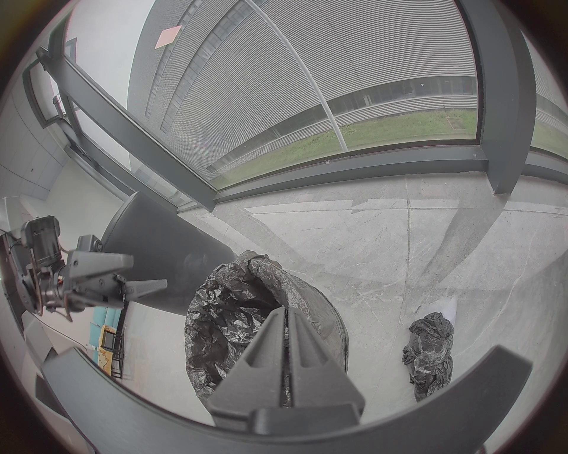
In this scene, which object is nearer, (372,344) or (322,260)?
(372,344)

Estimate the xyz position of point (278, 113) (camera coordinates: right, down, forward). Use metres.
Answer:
(-0.017, -0.384, 0.439)

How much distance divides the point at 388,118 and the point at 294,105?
282 mm

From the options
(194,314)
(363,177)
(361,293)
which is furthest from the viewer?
(363,177)

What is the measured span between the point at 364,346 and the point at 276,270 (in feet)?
0.919

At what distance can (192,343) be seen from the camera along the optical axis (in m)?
0.190

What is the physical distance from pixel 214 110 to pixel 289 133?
1.049 feet

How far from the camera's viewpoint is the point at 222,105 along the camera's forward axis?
45.7cm

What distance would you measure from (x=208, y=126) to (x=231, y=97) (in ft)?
0.698

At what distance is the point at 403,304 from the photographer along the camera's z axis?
24.5cm

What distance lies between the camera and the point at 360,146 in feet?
1.453

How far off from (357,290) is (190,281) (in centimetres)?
44.2

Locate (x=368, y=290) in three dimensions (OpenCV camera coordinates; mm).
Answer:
(190, 139, 304)

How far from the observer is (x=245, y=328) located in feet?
0.771

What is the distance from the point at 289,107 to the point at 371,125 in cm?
25.9

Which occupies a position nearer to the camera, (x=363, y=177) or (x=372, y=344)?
(x=372, y=344)

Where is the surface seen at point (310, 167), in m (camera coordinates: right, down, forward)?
(0.108, -0.244, 0.583)

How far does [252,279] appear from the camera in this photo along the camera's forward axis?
0.215 meters

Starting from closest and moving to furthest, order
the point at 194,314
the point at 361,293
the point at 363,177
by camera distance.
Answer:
1. the point at 194,314
2. the point at 361,293
3. the point at 363,177

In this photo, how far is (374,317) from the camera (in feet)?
0.879

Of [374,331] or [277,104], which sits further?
[277,104]

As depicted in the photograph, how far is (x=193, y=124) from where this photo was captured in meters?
0.577

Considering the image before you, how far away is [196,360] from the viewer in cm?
17.5
